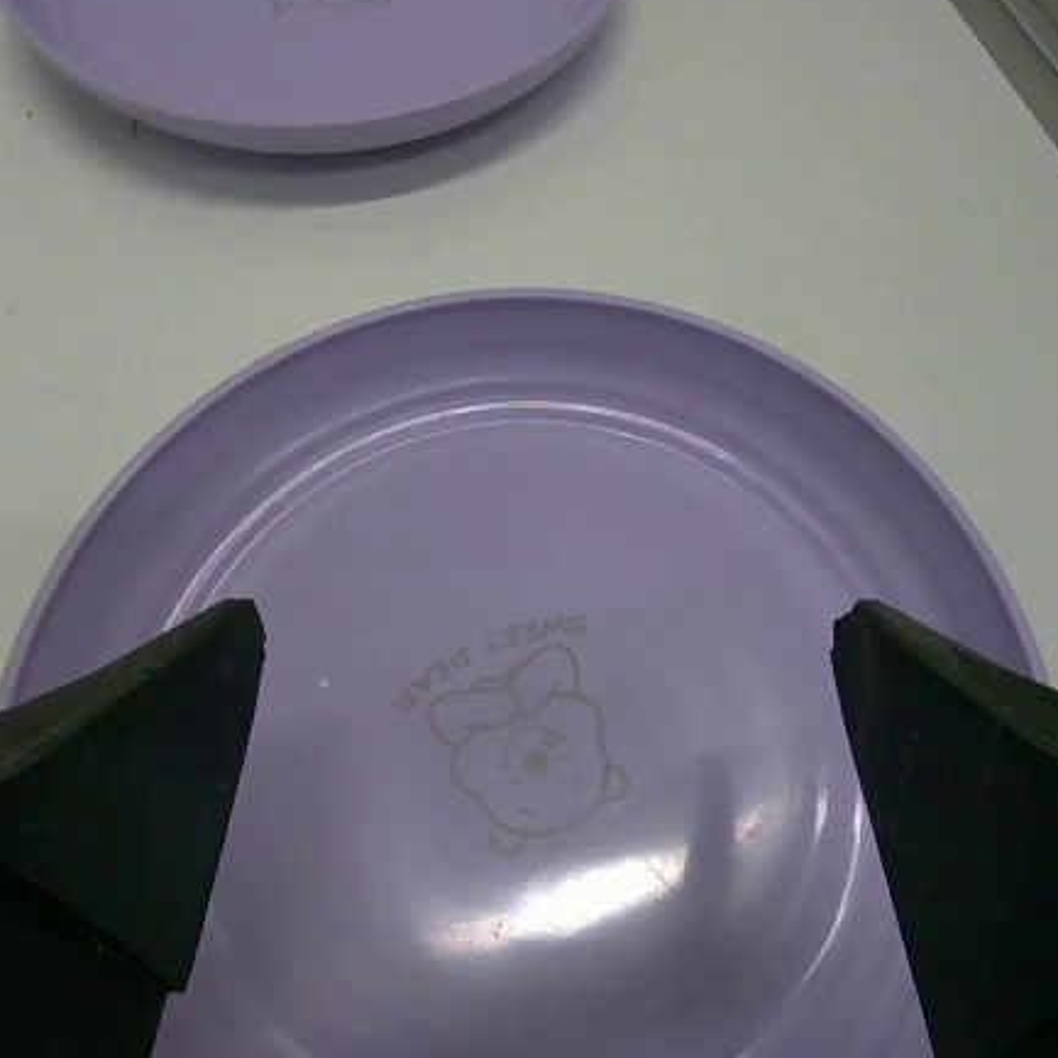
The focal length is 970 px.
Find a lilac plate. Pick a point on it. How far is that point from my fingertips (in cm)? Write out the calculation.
Where the fingertips would meet: pixel (546, 623), depth ≈ 14.9 cm
Lilac plate: pixel (250, 18), depth ≈ 30.2 cm
Ahead = object depth - fingertip depth = 30.2 - 14.9 = 15.3 cm
Right of the fingertips ≈ -9.7 cm
Down from the fingertips ≈ -16.9 cm
Total distance = √(ahead² + right² + down²) = √(15.3² + (-9.7)² + (-16.9)²) = 24.8 cm
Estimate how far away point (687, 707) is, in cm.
20.2
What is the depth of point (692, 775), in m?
0.195
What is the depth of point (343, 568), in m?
0.211
